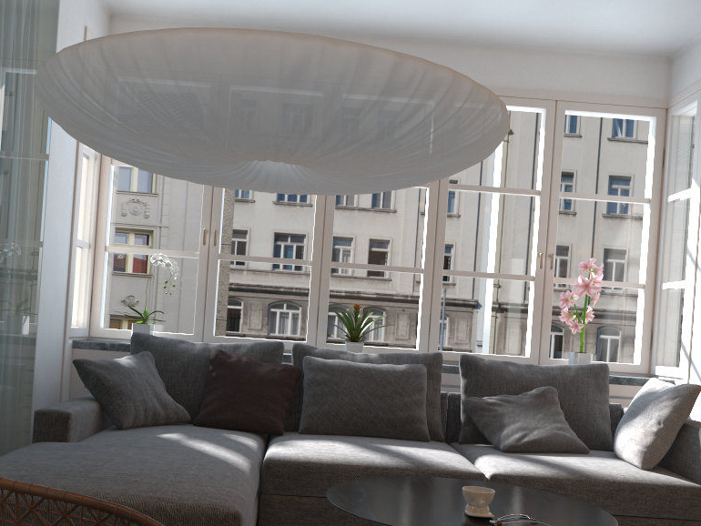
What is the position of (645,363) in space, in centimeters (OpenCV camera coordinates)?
(182, 62, 501)

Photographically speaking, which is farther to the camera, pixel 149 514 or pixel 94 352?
pixel 94 352

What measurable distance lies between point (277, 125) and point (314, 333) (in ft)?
9.52

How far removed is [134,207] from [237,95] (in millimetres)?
62416

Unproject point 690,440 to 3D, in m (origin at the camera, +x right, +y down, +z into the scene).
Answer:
(1.53, 0.80, 3.62)

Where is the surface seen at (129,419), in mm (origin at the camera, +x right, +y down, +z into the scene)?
(-1027, 724, 3668)

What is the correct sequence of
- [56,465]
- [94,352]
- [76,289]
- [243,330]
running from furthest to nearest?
[243,330]
[76,289]
[94,352]
[56,465]

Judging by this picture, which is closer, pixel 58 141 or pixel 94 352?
pixel 58 141

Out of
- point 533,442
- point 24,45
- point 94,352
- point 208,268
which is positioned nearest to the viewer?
point 24,45

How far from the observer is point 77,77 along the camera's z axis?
6.90 feet

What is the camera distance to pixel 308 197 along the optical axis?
61342 millimetres

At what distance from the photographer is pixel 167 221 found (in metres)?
61.8

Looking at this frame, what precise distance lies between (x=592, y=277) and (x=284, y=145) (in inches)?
124

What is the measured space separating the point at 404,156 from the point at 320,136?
298mm

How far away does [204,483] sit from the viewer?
2577mm

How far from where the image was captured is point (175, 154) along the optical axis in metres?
2.38

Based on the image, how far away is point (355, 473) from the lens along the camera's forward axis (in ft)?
11.0

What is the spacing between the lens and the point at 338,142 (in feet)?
7.22

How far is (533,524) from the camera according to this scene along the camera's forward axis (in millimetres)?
2151

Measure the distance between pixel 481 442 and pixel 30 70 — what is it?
9.25 feet

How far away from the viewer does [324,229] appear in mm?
4954

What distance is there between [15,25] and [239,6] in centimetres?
159

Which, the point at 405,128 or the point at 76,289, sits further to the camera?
the point at 76,289
